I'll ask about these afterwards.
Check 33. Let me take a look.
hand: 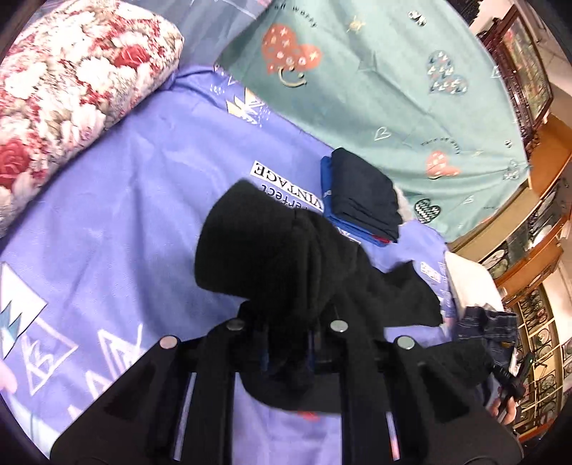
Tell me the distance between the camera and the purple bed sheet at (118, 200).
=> 23.3 cm
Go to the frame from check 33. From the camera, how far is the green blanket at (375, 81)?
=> 43.2 cm
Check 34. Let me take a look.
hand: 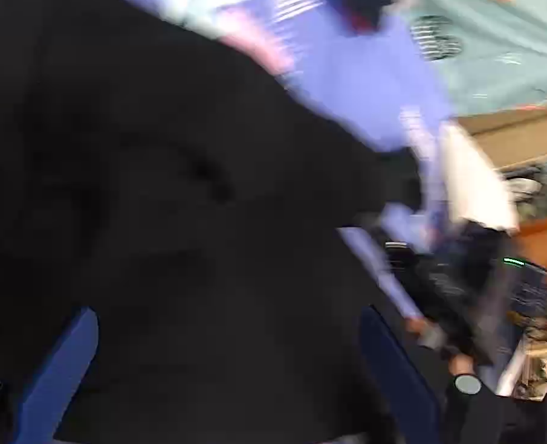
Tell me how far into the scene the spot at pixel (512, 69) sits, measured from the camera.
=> 76.9 cm
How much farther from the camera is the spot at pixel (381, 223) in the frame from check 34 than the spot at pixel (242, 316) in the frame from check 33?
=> 22.9 cm
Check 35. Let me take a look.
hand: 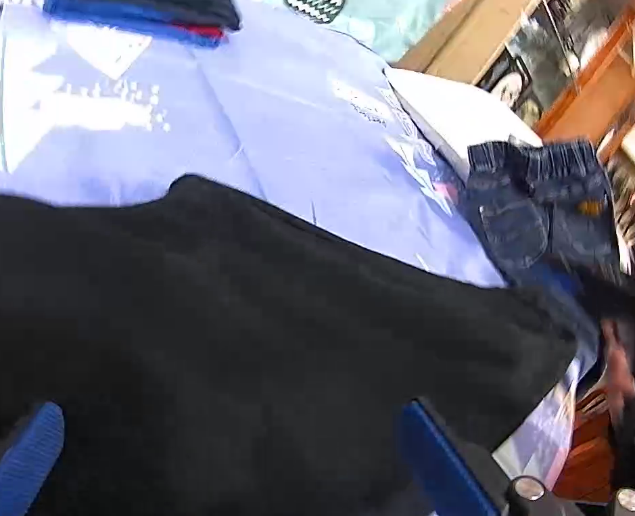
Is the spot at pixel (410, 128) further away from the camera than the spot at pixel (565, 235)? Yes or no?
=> yes
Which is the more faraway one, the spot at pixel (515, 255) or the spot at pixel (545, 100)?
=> the spot at pixel (545, 100)
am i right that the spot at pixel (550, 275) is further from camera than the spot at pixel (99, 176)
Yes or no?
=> yes
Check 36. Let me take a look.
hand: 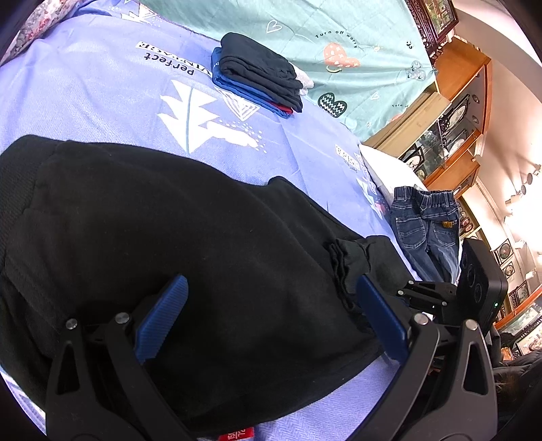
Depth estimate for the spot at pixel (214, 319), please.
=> 10.9 cm
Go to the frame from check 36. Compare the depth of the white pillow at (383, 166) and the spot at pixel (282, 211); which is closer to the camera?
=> the spot at pixel (282, 211)
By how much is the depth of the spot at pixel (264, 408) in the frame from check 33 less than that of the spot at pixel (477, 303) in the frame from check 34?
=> 6.6 cm
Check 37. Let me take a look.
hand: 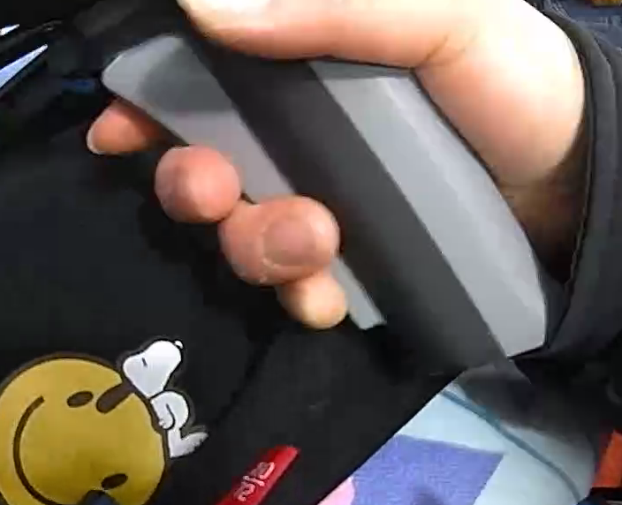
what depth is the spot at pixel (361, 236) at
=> 11.0 cm
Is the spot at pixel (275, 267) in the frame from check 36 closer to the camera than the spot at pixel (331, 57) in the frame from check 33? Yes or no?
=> yes
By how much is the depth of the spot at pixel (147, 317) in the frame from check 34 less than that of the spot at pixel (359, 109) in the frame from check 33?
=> 32.4 cm
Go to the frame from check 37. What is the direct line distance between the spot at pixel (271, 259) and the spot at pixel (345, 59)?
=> 4.2 cm
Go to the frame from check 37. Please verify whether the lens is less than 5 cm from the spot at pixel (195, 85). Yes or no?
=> no
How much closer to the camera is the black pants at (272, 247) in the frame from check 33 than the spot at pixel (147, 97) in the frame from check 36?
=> 11.0 cm
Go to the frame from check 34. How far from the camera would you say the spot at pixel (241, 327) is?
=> 22.7 cm
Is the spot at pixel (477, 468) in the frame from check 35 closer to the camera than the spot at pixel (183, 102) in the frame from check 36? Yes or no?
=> yes
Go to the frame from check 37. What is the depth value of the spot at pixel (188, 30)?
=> 10.8 cm
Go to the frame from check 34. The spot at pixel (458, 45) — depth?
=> 74.4 cm
